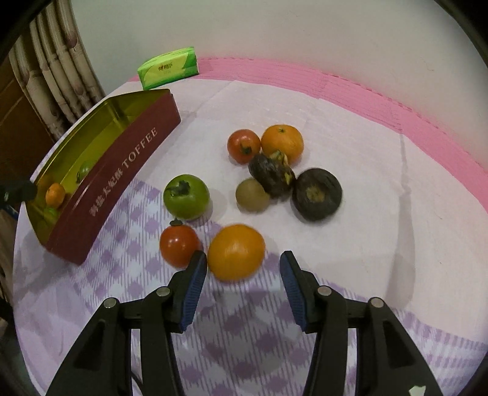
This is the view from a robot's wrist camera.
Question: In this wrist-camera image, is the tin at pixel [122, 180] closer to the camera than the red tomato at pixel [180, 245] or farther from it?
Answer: Farther.

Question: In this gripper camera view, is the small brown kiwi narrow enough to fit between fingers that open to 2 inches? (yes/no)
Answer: Yes.

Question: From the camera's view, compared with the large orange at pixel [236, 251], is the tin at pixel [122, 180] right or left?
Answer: Left.

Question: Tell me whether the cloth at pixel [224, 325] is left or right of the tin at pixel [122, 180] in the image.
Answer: Right.

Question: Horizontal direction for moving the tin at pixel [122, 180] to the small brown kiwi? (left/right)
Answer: Right.

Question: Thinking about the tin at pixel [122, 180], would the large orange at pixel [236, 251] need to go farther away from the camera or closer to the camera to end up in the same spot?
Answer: Farther.

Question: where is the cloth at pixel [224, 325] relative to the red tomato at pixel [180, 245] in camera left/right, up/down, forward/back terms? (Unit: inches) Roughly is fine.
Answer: Right by 1 inch / down by 2 inches / back by 0 inches.

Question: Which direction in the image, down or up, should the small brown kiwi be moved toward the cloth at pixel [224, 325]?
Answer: Down.

